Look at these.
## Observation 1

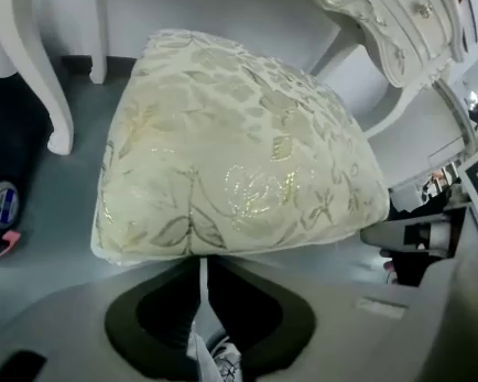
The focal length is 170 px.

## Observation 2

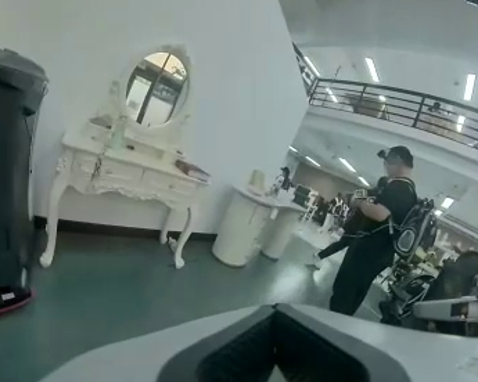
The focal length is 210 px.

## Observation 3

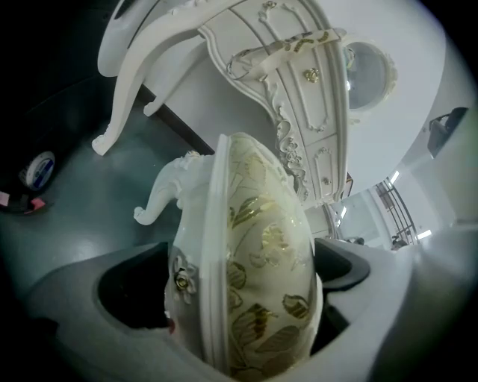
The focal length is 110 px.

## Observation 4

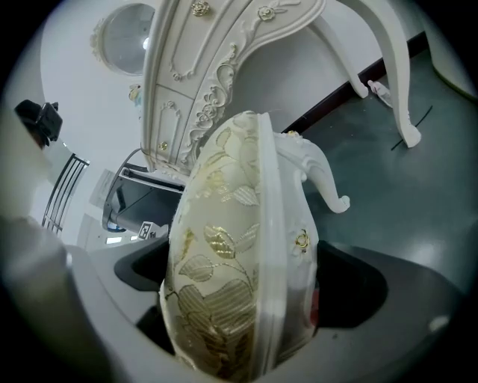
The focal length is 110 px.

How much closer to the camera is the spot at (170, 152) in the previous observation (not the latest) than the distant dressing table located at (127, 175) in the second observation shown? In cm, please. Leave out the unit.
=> 48.3
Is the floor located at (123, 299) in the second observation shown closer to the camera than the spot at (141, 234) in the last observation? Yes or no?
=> No.
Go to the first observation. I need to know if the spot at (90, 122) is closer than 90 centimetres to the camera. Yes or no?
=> Yes.
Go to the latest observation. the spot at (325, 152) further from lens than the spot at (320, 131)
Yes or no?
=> No.
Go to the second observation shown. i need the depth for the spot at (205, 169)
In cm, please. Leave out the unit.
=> 199.7
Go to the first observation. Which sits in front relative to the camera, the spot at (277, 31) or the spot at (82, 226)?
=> spot at (82, 226)
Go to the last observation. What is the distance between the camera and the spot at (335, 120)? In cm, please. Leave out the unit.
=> 60.1
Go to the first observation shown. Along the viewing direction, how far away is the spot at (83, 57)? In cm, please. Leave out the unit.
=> 39.9
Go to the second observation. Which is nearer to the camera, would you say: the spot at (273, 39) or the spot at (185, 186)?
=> spot at (185, 186)
